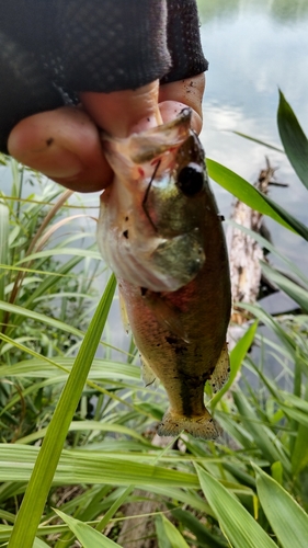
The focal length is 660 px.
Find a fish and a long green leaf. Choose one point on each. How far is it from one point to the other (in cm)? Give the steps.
Fish: at (170, 266), depth ~ 29.2 cm
Long green leaf: at (236, 361), depth ~ 54.8 cm
Difference in the image plane ~ 9.7 cm
Depth difference = 54.8 - 29.2 = 25.6 cm
Straight-line distance = sqrt(difference in the image plane**2 + depth difference**2) = sqrt(9.7**2 + 25.6**2) = 27.4 cm
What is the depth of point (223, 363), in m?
0.363
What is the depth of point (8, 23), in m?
0.227
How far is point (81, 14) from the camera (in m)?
0.229
